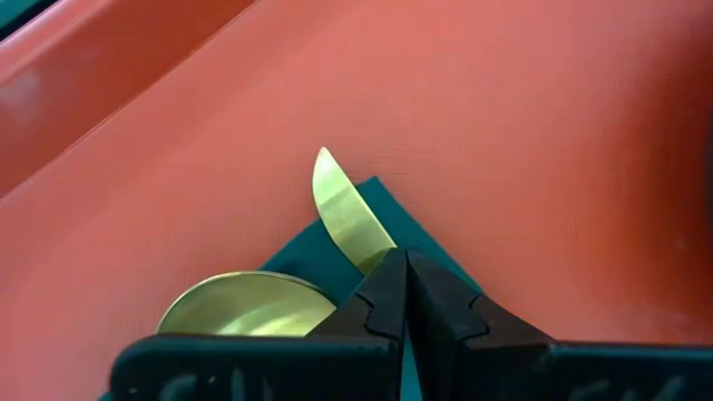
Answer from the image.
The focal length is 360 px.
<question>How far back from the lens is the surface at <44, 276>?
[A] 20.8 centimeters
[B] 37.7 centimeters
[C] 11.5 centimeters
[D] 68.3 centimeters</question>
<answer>C</answer>
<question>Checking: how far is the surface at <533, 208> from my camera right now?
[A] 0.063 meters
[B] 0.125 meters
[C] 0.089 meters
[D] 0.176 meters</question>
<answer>B</answer>
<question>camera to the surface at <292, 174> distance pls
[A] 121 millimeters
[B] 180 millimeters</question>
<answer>A</answer>
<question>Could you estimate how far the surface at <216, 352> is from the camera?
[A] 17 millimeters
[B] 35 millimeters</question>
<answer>B</answer>
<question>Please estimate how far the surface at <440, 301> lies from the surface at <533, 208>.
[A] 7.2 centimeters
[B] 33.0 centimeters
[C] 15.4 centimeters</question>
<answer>A</answer>
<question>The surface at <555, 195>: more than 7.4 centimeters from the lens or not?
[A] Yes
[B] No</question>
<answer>A</answer>
